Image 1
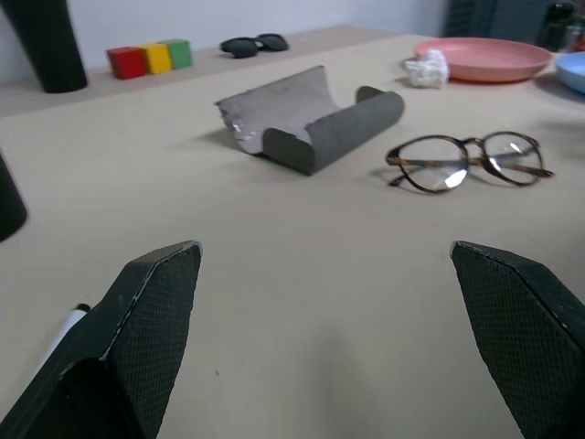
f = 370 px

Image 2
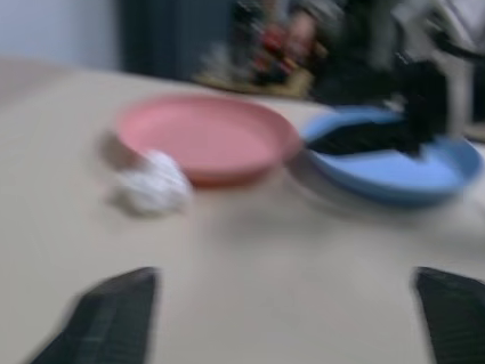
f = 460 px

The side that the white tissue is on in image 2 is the left.
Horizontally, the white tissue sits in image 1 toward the right.
